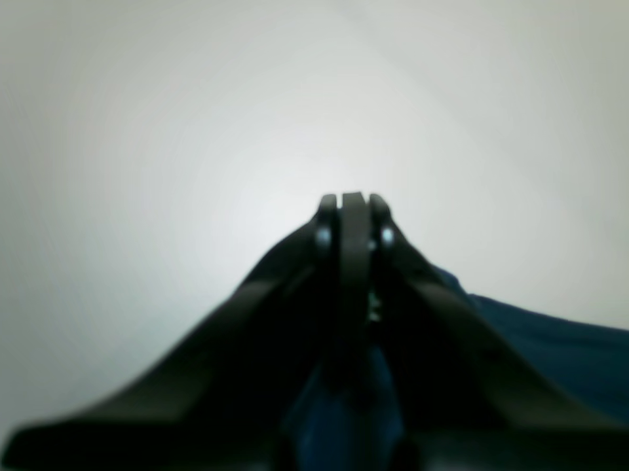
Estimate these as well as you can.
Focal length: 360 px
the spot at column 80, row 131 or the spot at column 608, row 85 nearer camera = spot at column 80, row 131
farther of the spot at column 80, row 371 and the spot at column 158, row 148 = spot at column 158, row 148
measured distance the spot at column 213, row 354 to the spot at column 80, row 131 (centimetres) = 16.7
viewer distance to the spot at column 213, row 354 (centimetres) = 6.3
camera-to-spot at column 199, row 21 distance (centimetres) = 21.2
